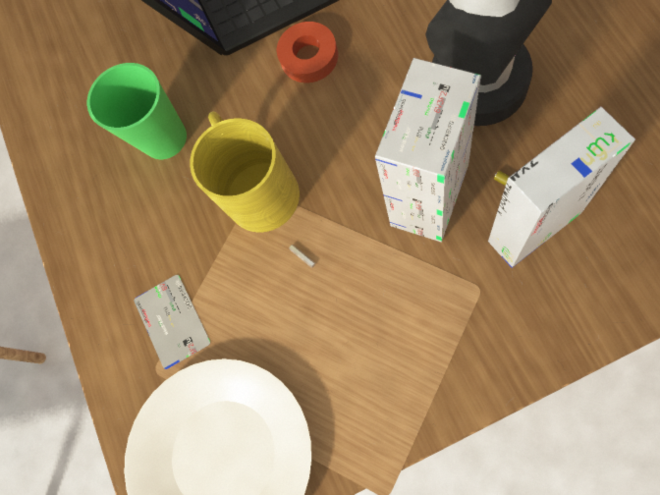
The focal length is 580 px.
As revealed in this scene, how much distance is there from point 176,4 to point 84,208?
0.247 metres

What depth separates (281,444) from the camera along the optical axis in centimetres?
56.0

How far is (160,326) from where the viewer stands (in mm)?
621

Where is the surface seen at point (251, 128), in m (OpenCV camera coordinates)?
(-0.074, -0.115, 0.566)

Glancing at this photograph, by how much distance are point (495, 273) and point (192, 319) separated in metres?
0.315

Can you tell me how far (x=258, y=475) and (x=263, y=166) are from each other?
31.9 cm

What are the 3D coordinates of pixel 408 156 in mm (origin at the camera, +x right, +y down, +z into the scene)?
(60, -69, 441)

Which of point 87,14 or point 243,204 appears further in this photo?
point 87,14

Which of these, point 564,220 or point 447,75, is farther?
point 564,220

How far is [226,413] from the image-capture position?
58.1 centimetres

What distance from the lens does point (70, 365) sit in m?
1.554

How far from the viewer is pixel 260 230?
62.6 cm

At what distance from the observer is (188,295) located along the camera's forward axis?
62.6cm

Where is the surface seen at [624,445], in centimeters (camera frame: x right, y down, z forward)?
(66.4, 44.7, 127.3)

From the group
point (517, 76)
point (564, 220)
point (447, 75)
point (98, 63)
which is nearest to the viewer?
point (447, 75)

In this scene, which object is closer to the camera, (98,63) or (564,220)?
(564,220)

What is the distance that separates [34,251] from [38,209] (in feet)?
3.577

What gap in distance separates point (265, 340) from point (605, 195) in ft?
1.240

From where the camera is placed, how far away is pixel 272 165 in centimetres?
53.9

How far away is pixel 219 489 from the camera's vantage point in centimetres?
56.2

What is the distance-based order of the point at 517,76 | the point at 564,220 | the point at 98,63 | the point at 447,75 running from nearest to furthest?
the point at 447,75 < the point at 564,220 < the point at 517,76 < the point at 98,63

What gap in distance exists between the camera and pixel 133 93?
644 mm

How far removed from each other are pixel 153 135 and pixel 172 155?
6.0cm
